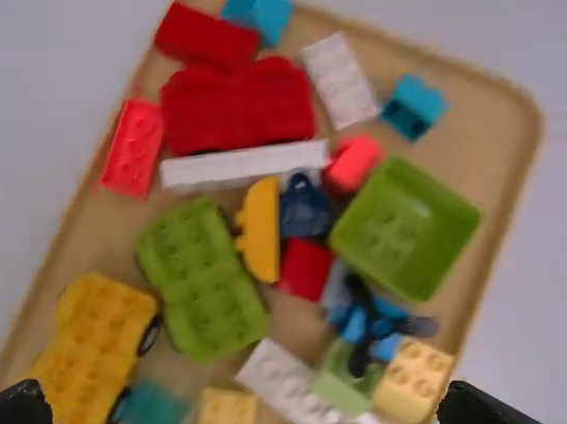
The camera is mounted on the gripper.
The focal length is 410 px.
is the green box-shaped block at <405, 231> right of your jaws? Yes
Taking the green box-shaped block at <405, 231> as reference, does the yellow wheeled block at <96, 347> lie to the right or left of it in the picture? Left
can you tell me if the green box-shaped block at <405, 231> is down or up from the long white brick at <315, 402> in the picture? Up
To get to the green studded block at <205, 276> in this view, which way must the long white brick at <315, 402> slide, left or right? Left
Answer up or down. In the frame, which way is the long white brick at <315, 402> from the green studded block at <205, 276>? Down
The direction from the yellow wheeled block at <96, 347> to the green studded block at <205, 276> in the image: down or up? Up
